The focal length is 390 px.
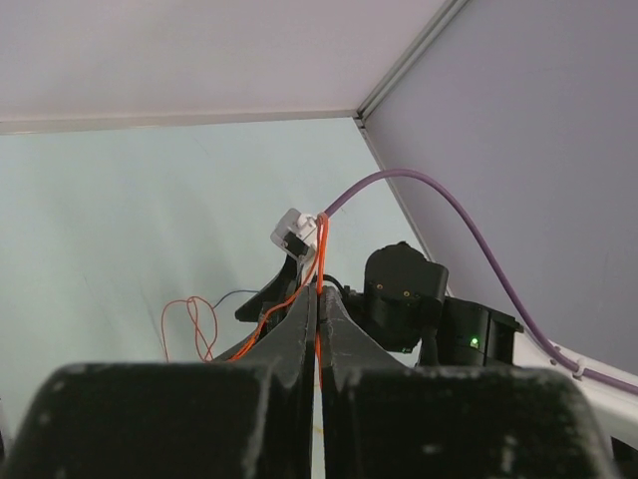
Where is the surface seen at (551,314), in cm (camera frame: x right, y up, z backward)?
(47.9, -15.1, -80.7)

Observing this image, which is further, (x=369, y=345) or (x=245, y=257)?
(x=245, y=257)

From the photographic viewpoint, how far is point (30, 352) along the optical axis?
0.484 m

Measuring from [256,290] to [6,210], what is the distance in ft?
1.231

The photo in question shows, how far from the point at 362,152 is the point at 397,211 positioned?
0.170 metres

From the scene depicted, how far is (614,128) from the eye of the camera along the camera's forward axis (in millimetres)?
657

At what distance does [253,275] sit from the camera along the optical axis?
67.8cm

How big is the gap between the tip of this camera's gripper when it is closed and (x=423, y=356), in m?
0.218

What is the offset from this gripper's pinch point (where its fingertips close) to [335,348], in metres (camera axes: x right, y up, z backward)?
(0.005, -0.005, 0.065)

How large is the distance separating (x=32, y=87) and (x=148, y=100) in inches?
6.58

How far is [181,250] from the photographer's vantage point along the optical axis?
2.078 feet

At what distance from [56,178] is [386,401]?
2.283 feet

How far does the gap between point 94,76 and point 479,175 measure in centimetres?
75.2

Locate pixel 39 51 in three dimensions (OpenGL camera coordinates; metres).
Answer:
(-0.377, 0.255, -0.515)

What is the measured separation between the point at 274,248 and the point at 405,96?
527 mm

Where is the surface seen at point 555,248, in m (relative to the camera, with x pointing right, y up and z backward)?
(0.466, -0.013, -0.773)

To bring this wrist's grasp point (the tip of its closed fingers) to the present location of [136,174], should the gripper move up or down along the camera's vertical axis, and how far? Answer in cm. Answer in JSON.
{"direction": "up", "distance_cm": 13.2}

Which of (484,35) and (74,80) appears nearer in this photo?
(74,80)

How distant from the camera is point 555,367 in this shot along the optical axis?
0.354m

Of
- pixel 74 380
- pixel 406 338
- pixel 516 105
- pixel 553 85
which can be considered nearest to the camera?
pixel 74 380

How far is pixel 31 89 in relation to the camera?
557 mm

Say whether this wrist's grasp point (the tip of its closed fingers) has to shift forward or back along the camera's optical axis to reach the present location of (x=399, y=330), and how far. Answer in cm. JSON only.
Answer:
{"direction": "forward", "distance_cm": 20.0}

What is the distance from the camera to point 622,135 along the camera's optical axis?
653mm

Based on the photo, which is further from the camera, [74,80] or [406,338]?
[74,80]

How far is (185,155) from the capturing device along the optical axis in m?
0.713

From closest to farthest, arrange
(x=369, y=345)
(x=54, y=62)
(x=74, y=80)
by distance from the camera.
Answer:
(x=369, y=345)
(x=54, y=62)
(x=74, y=80)

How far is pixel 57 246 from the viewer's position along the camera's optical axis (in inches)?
21.54
